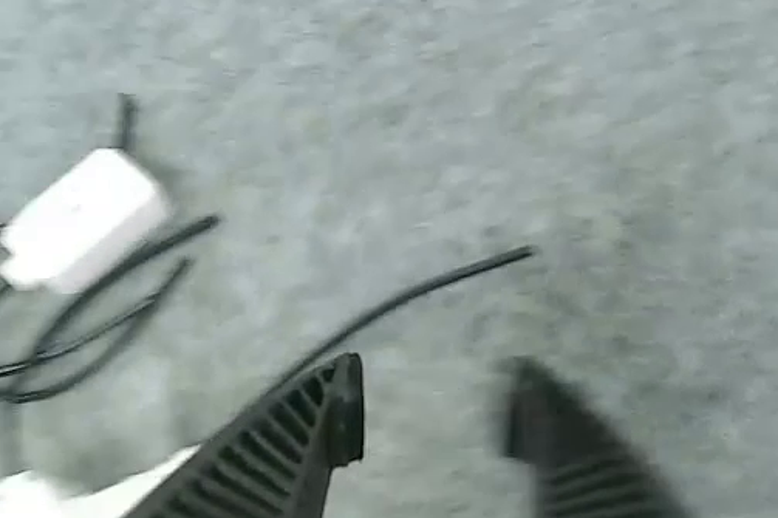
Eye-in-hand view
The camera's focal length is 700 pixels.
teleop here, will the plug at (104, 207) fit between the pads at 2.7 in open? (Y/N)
Y
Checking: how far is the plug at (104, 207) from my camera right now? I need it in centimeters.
25 cm
